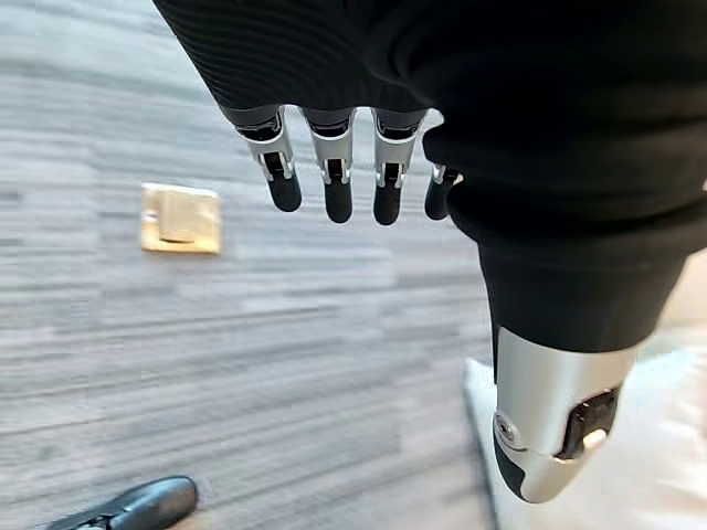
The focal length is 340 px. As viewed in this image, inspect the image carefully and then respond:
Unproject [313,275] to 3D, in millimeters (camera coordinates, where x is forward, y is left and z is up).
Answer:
(669, 91, 18)

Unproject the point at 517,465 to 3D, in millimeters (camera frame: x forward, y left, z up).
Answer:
(80, -37, -42)

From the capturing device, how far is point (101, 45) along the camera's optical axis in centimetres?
59.5

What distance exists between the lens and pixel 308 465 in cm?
57.9

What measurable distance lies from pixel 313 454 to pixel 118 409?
0.303m

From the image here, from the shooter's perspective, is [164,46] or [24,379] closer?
[24,379]

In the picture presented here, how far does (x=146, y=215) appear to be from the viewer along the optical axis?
560 millimetres

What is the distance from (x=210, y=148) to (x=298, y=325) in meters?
0.363

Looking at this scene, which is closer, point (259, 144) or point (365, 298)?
point (259, 144)

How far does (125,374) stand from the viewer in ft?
1.650

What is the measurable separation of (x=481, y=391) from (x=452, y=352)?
9.6 cm

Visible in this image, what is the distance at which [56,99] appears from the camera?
546 mm

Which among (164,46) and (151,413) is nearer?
(151,413)

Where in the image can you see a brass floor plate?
(179,216)

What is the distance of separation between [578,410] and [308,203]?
681 mm

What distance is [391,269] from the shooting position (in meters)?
0.746

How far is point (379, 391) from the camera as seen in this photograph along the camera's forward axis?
0.666 metres

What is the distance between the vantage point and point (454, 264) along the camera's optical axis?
0.821m
